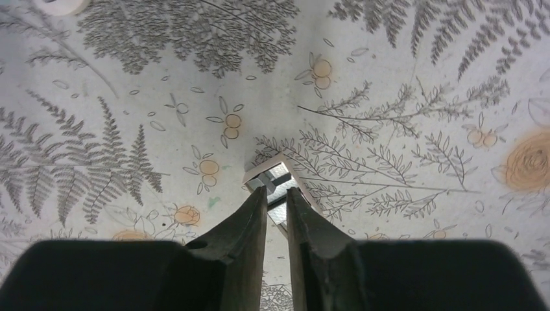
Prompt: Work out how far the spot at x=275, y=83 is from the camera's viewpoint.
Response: 16.3 cm

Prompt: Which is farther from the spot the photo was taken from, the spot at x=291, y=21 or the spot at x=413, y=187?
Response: The spot at x=413, y=187

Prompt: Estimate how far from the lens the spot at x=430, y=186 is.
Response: 18.8 cm

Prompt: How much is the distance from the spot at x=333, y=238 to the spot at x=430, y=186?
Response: 14.0 cm

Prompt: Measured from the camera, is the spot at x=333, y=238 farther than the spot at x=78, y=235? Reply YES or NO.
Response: NO

